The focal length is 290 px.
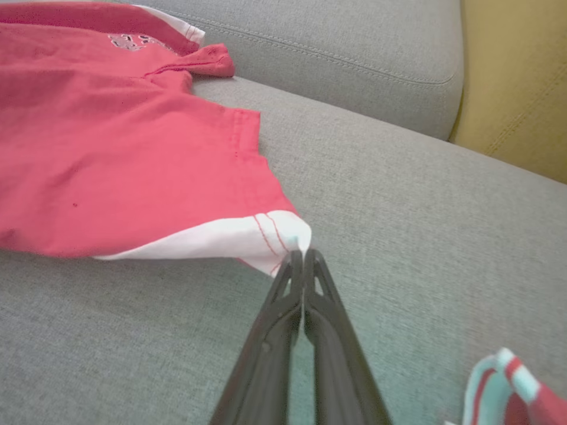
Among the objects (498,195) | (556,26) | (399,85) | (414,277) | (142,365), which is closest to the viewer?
(142,365)

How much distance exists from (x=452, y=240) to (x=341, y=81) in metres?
0.280

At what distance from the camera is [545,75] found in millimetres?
284

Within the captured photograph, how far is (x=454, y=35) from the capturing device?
43.8cm

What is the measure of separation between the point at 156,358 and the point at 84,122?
139 millimetres

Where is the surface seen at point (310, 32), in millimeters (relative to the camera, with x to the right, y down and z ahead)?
(35, -228, 383)

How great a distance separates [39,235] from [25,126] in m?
0.077

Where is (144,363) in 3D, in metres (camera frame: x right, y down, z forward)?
(-0.061, 0.067, 0.126)

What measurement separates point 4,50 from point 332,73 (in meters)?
0.316

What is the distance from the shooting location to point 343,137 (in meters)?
0.234

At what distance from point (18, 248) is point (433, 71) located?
45.1 cm

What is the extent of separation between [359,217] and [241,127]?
97 mm

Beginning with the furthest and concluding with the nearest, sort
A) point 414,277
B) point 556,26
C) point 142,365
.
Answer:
point 556,26 > point 414,277 > point 142,365

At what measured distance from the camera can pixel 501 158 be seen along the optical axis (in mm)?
349

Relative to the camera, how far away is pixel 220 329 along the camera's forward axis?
13.6 cm

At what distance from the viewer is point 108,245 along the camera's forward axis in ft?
0.418

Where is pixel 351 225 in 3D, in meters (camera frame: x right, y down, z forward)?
(0.042, 0.008, 0.178)

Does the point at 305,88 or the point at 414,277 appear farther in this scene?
the point at 305,88

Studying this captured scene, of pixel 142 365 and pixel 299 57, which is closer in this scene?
pixel 142 365

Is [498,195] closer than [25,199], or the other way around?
[25,199]

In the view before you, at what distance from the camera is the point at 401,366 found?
13.2cm

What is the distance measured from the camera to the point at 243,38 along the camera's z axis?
0.391 metres

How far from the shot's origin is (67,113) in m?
0.176
